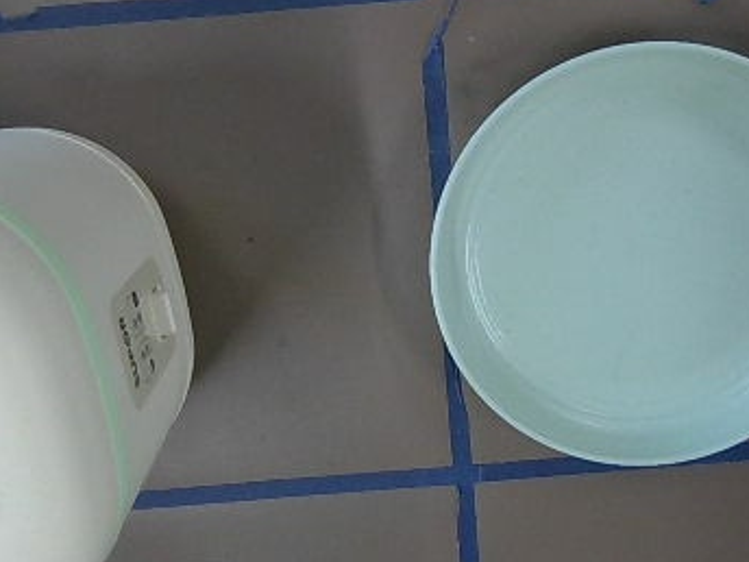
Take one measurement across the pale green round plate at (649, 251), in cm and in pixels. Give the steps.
Physical span ≈ 20.0 cm
Edge pixels: (651, 42), (651, 462)
Span in pixels = 462 - 42 = 420 px
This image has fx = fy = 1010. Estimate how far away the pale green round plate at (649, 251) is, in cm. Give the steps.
Distance from the camera = focal length × physical span / span in pixels = 1010 × 20.0 / 420 = 48.1 cm
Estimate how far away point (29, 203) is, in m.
0.335
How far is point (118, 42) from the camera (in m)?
0.452
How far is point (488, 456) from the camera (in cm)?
50.4
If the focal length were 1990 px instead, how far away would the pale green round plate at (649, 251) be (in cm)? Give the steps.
Distance from the camera = focal length × physical span / span in pixels = 1990 × 20.0 / 420 = 94.8 cm
